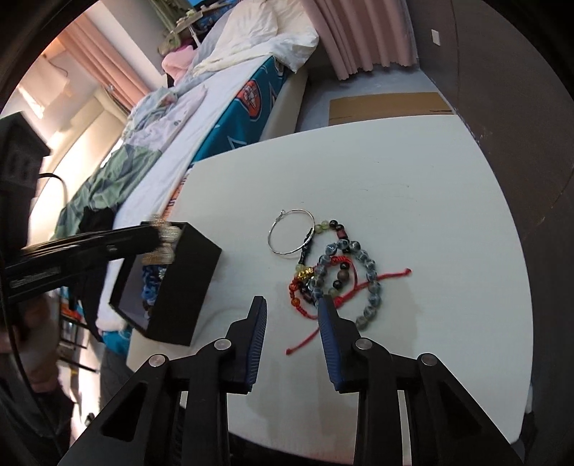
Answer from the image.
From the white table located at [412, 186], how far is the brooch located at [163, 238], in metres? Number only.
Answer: 0.219
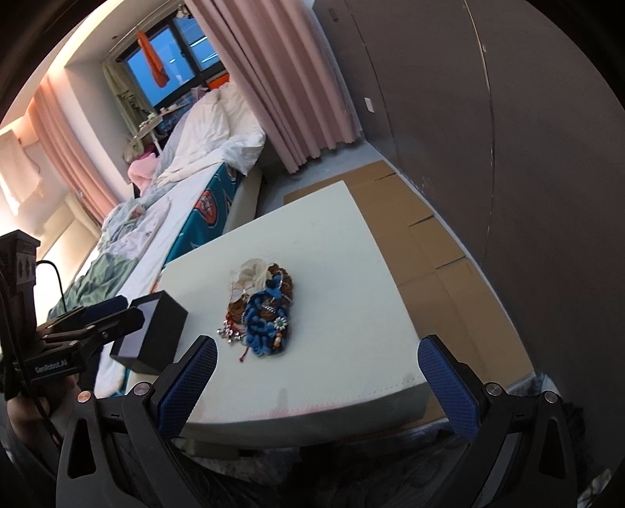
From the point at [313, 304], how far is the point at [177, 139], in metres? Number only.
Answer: 1.914
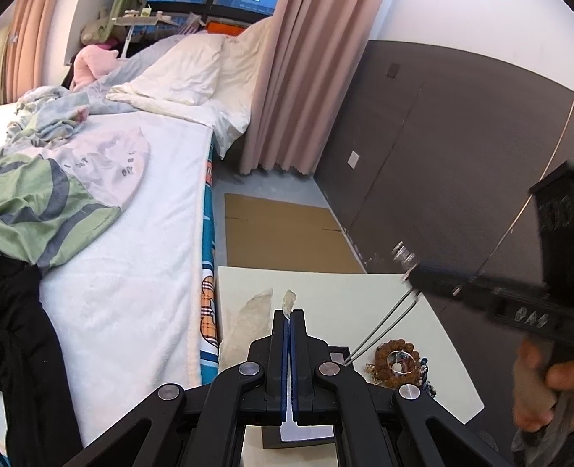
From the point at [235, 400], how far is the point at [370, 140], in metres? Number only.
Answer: 1.512
